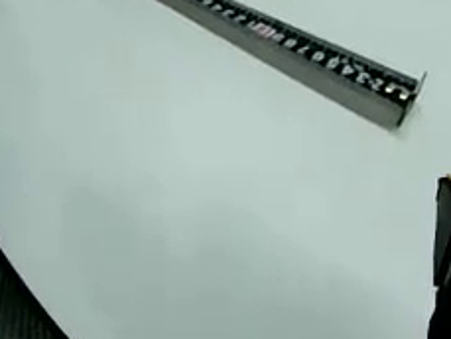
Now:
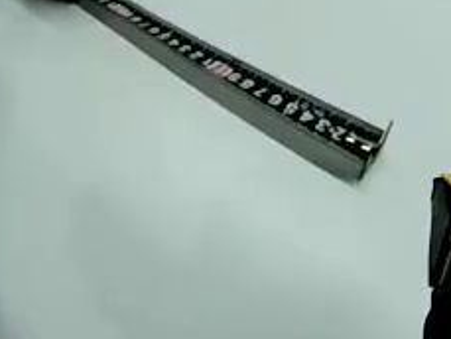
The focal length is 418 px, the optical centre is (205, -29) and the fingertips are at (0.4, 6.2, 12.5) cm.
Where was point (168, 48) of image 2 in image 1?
[211, 13]
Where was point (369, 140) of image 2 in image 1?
[406, 89]
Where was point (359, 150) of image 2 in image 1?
[397, 99]
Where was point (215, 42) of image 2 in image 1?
[256, 6]
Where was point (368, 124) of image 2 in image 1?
[403, 75]
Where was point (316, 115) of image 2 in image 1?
[355, 69]
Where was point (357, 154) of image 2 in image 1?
[396, 102]
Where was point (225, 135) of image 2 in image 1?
[265, 92]
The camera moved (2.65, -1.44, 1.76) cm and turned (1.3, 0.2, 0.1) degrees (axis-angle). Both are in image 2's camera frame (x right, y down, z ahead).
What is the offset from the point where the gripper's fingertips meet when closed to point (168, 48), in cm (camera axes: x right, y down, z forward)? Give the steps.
In image 1: (211, 13)
Lens distortion: small
With the camera's turn undone = (211, 13) rotated by (-1.3, -0.2, -0.1) degrees = (210, 23)
Disparity in x = 210 - 168 = 42 px
Pixels from centre = 210 - 205 = 5 px
Depth = (focal length × move right - pixels from centre × move ahead) / disparity = (418 × 2.65 - 5 × 1.76) / 42 = (1107.7 - 8.8) / 42 = 1098.9 / 42 = 26.2 cm
Right of the camera = (x - centre x) × depth / focal length = (168 - 205) × 26.2 / 418 = -2.3 cm
Down from the camera = (y - centre y) × depth / focal length = (48 - (-29)) × 26.2 / 418 = 4.8 cm
Offset = (right, down, depth) - fingertips = (-2.3, 4.8, 26.2) - (0.4, 6.2, 12.5) = (-2.7, -1.4, 13.7) cm
Between the fingers? no
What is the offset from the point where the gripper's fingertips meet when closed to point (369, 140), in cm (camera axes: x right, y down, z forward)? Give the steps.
In image 1: (406, 89)
Lens distortion: too large to triangulate
Depth by eye ≈ 18.1 cm
Right of the camera ≈ 8.0 cm
Down from the camera ≈ 8.3 cm
Offset = (right, down, depth) - fingertips = (8.0, 8.3, 18.1) - (0.4, 6.2, 12.5) = (7.6, 2.1, 5.6) cm
Between the fingers? no
